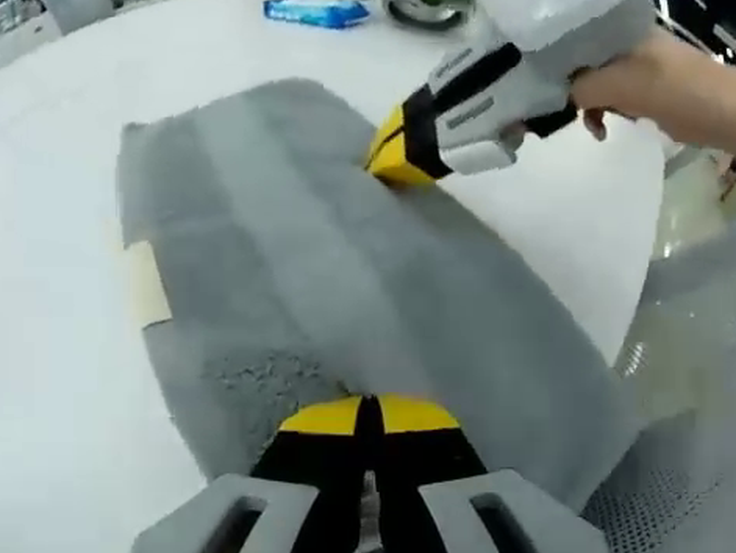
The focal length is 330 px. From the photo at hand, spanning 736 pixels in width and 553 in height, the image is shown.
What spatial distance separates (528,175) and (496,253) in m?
0.13

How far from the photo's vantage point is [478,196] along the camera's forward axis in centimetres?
22.2

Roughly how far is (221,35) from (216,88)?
21.8 cm

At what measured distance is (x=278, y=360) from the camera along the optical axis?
122mm

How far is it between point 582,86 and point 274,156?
16.8cm

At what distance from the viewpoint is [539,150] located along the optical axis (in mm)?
291

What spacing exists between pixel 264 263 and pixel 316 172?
0.07m

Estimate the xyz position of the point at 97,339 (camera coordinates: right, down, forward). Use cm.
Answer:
(-12.6, 3.2, 11.5)

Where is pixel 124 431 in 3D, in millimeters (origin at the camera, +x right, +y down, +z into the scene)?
(-99, 66, 98)

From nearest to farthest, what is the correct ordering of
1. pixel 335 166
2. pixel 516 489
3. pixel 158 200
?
1. pixel 516 489
2. pixel 158 200
3. pixel 335 166

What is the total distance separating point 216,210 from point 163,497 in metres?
0.14

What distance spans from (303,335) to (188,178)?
11.7 cm

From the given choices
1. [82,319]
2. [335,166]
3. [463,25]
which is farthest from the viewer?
[463,25]

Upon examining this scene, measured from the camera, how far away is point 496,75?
5.42 inches

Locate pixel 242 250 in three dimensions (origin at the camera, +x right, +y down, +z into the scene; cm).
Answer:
(-5.8, -1.1, 14.6)

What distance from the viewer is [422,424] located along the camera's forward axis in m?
0.09

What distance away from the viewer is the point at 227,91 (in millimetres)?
250

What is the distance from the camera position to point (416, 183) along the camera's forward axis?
0.602 ft

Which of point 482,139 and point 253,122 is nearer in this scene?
point 482,139

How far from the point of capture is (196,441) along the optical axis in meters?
0.10

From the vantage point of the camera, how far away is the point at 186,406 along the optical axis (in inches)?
4.07

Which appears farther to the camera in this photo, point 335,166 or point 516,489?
point 335,166

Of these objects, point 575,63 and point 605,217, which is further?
point 605,217
